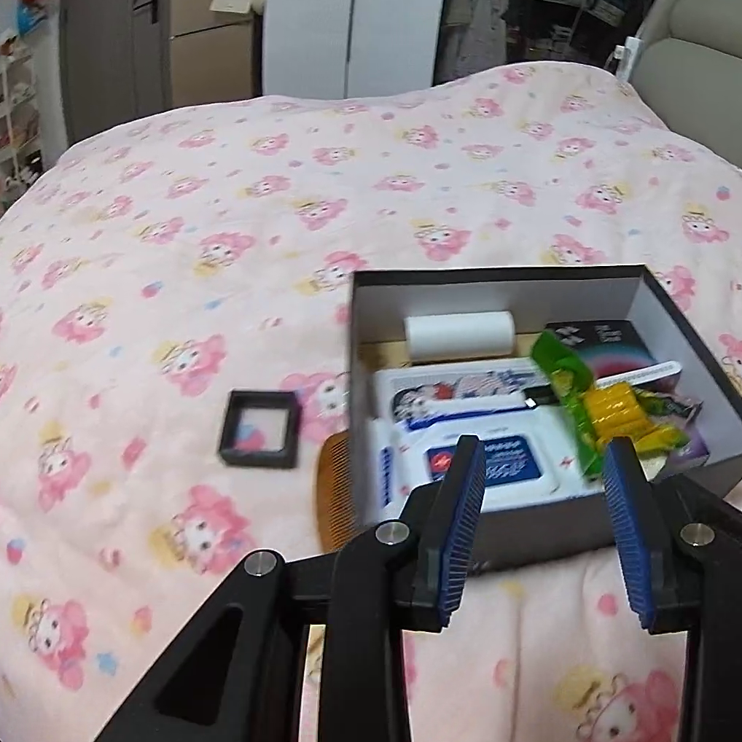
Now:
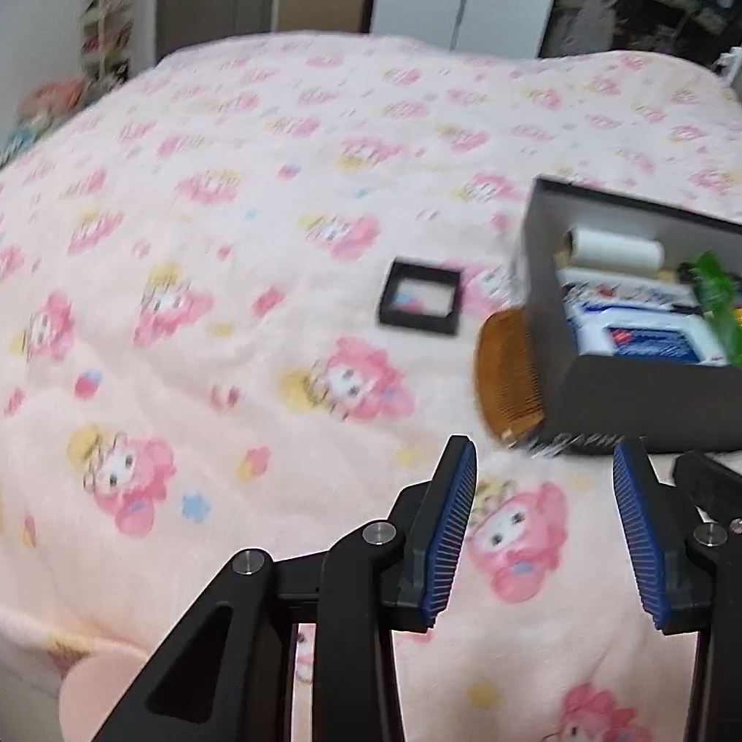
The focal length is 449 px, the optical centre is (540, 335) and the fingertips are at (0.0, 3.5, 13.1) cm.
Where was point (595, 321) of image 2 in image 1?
[417, 443]
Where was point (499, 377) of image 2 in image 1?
[333, 514]
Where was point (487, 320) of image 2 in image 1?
[324, 444]
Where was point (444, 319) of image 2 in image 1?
[279, 453]
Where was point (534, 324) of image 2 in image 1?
[354, 456]
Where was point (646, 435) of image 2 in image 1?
[490, 561]
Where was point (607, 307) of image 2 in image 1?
[435, 421]
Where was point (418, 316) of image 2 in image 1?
[255, 454]
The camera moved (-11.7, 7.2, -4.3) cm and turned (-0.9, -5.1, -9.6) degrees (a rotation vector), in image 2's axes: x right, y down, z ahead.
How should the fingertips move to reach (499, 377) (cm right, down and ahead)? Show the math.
Same point in image 1: (333, 514)
Lens distortion: too large to triangulate
Depth ≈ 34.9 cm
Right of the camera = (x - centre x) × depth / focal length = (499 - 540) × 34.9 / 449 = -3.2 cm
Down from the camera = (y - centre y) × depth / focal length = (377 - 335) × 34.9 / 449 = 3.3 cm
From the fingertips = (right, down, depth) - fingertips = (-3.2, 3.3, 34.9) - (0.0, 3.5, 13.1) = (-3.2, -0.2, 21.8) cm
Between the fingers? no
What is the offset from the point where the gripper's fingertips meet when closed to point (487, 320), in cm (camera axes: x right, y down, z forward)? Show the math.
Same point in image 1: (324, 444)
Lens distortion: too large to triangulate
Depth ≈ 39.2 cm
Right of the camera = (x - centre x) × depth / focal length = (487 - 540) × 39.2 / 449 = -4.6 cm
Down from the camera = (y - centre y) × depth / focal length = (320 - 335) × 39.2 / 449 = -1.3 cm
From the fingertips = (right, down, depth) - fingertips = (-4.6, -1.3, 39.2) - (0.0, 3.5, 13.1) = (-4.6, -4.8, 26.1) cm
Between the fingers? no
